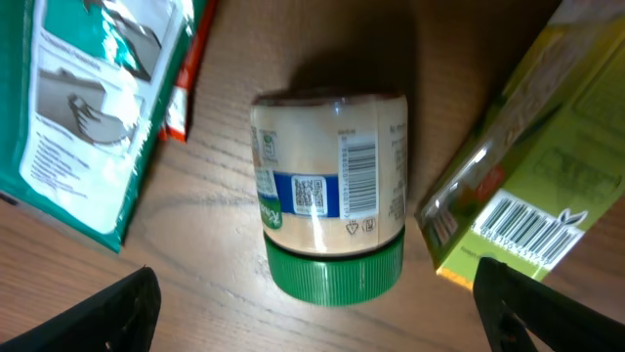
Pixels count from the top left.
Carrying the green-lidded jar at column 330, row 136 to the packet at column 94, row 52 means a horizontal move to the left in the frame.
the on-screen vertical direction for getting the packet at column 94, row 52 to the green-lidded jar at column 330, row 136 is down
